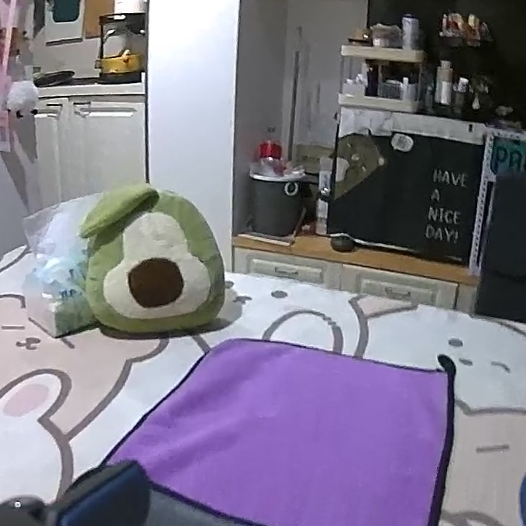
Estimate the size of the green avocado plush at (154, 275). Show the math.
Actual size ≈ 18.8 cm
Endpoints: (146, 184), (159, 332)
Apparent size = √((159 - 146)² + (332 - 184)²) = 149 px
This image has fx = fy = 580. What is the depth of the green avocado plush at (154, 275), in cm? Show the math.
Depth = focal length × actual size / apparent size = 580 × 18.8 / 149 = 73.2 cm
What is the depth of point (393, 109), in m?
2.183
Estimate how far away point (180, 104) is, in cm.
228.2
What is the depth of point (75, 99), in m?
2.409
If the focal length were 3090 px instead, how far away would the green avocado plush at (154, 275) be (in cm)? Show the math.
Depth = focal length × actual size / apparent size = 3090 × 18.8 / 149 = 389.9 cm
